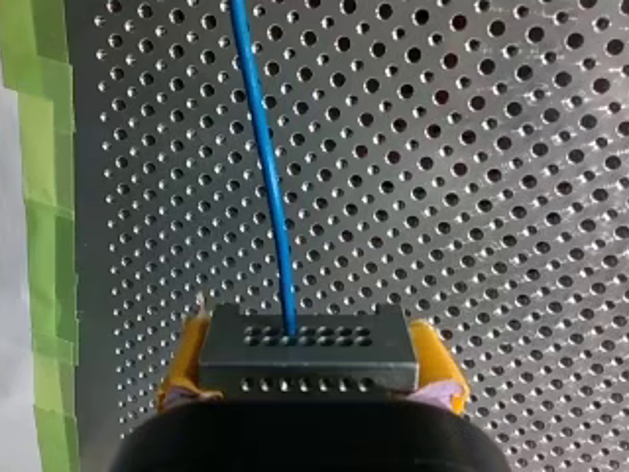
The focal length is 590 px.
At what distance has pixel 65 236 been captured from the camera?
0.447 meters

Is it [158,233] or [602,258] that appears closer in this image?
[602,258]

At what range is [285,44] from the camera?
1.139ft

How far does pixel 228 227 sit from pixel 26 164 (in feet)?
0.508

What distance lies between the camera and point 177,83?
1.234ft

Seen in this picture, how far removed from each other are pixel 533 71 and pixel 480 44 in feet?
0.106

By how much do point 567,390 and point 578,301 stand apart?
0.073m

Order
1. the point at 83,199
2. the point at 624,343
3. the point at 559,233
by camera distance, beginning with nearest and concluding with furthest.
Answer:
the point at 559,233 → the point at 624,343 → the point at 83,199

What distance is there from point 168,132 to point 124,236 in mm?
96

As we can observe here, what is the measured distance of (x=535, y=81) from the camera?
1.081ft

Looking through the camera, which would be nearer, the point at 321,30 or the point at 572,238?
the point at 321,30

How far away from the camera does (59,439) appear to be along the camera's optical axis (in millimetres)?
565

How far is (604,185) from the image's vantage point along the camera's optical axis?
1.141ft

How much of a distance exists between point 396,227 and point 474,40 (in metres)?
0.121

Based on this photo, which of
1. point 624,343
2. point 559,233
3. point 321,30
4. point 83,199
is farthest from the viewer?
point 83,199

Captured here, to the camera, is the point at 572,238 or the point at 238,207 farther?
the point at 238,207

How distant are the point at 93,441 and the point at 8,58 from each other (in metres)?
0.354

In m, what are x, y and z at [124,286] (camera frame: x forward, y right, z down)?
(0.457, -0.148, 0.039)

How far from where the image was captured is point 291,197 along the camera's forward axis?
1.300 ft

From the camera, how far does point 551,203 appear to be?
359 mm

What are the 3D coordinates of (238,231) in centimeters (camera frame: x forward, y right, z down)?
(41.1, -5.3, -0.3)

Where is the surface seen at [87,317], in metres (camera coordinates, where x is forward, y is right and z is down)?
(0.481, -0.186, 0.067)

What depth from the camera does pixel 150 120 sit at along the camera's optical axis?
0.386 m
